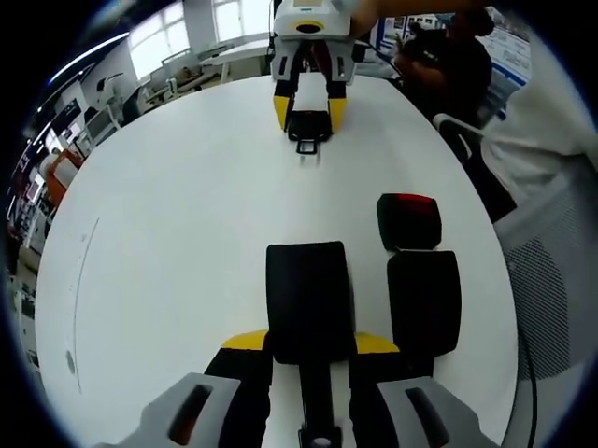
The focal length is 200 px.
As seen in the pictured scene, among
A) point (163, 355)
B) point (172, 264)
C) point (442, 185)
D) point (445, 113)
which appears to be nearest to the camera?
point (163, 355)

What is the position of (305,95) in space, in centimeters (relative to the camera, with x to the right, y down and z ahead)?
(-0.3, -26.1, 29.4)

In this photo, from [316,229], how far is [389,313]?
0.287ft

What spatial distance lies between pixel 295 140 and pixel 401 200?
0.482 ft

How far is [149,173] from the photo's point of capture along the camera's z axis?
0.21 metres

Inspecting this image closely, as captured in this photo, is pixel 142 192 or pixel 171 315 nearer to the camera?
pixel 171 315

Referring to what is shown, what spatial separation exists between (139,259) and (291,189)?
0.17 m

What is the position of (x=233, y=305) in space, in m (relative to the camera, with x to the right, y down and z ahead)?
(-0.054, 0.050, 0.133)

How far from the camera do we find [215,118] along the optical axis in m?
0.27

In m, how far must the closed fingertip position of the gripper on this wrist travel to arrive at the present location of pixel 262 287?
0.05

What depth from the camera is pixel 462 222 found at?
0.16 m

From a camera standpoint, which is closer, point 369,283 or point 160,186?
point 369,283

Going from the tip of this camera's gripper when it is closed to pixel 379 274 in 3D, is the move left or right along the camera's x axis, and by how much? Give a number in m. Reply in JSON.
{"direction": "right", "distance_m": 0.052}

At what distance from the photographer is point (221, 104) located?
0.30 metres

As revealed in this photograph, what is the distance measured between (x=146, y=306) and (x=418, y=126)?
1.409 feet

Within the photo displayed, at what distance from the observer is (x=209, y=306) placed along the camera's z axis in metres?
0.13

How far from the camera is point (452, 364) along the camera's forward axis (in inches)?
4.05

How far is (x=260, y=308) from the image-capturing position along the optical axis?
132 millimetres

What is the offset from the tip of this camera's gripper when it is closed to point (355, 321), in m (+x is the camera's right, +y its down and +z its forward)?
(0.030, 0.000, 0.011)

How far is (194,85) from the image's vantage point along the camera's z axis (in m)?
1.29

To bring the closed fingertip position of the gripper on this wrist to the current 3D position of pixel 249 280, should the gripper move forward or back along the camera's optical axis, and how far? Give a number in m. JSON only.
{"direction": "forward", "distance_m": 0.026}

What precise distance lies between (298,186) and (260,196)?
0.04 meters

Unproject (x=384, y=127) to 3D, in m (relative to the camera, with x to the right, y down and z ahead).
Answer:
(0.113, -0.161, 0.240)

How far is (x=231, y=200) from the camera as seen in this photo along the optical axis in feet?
0.58

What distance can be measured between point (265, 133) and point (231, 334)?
0.767ft

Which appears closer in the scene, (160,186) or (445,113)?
(160,186)

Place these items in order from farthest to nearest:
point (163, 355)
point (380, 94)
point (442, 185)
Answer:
point (380, 94) > point (442, 185) > point (163, 355)
